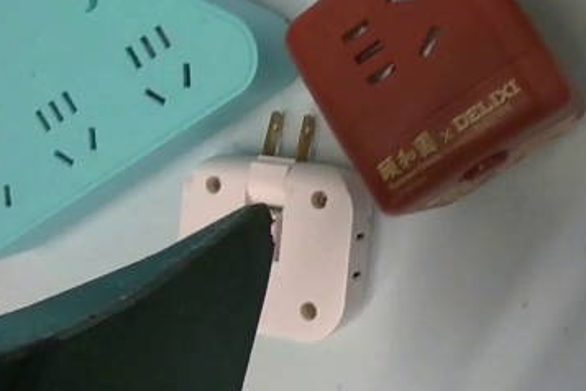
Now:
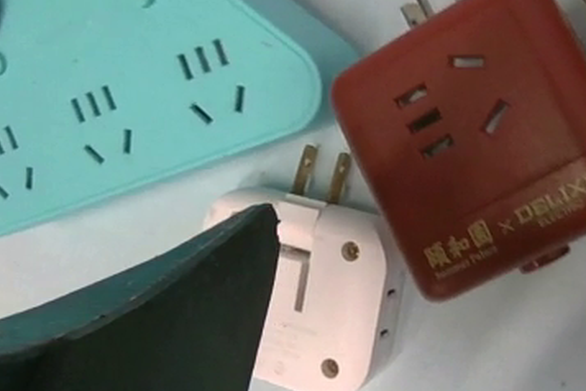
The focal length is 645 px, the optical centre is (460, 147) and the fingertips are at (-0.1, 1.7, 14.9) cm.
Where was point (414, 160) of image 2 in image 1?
[362, 87]
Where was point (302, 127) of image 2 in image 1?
[247, 86]
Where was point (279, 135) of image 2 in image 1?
[229, 98]
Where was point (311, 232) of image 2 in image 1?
[282, 187]
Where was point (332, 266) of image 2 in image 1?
[303, 216]
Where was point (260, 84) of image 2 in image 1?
[203, 57]
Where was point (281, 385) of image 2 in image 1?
[264, 332]
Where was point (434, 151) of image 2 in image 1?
[379, 77]
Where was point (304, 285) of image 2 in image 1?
[279, 236]
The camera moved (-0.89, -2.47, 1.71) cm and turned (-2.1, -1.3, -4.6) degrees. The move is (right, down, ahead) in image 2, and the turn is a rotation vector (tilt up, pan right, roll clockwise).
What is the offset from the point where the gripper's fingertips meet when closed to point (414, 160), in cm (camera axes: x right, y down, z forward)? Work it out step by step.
Same point in image 1: (362, 87)
Lens distortion: small
With the camera's turn undone = (362, 87) rotated by (2.1, 1.3, 4.6) degrees = (383, 56)
Parallax in y = 56 − 160 = -104 px
Pixels from centre = 56 − 147 = -91 px
Depth = (focal length × move down − pixels from centre × move ahead) / parallax = (645 × (-2.47) − (-91) × 1.71) / (-104) = (-1593.15 − (-155.61)) / (-104) = -1437.54 / (-104) = 13.8 cm
Right of the camera = (x − centre x) × depth / focal length = (414 − 460) × 13.8 / 645 = -1.0 cm
Down from the camera = (y − centre y) × depth / focal length = (160 − 147) × 13.8 / 645 = 0.3 cm
Offset = (right, down, depth) − fingertips = (-1.0, 0.3, 13.8) − (-0.1, 1.7, 14.9) = (-0.9, -1.4, -1.1) cm
Between the fingers? maybe
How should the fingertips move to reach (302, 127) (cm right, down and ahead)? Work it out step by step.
Same point in image 1: (247, 86)
Lens distortion: small
With the camera's turn undone = (247, 86) rotated by (2.1, 1.3, 4.6) degrees = (269, 46)
Parallax in y = 46 − 127 = -81 px
Pixels from centre = 46 − 147 = -101 px
Depth = (focal length × move down − pixels from centre × move ahead) / parallax = (645 × (-2.47) − (-101) × 1.71) / (-81) = (-1593.15 − (-172.71)) / (-81) = -1420.44 / (-81) = 17.5 cm
Right of the camera = (x − centre x) × depth / focal length = (302 − 460) × 17.5 / 645 = -4.3 cm
Down from the camera = (y − centre y) × depth / focal length = (127 − 147) × 17.5 / 645 = -0.5 cm
Offset = (right, down, depth) − fingertips = (-4.3, -0.5, 17.5) − (-0.1, 1.7, 14.9) = (-4.2, -2.2, 2.6) cm
Between the fingers? no
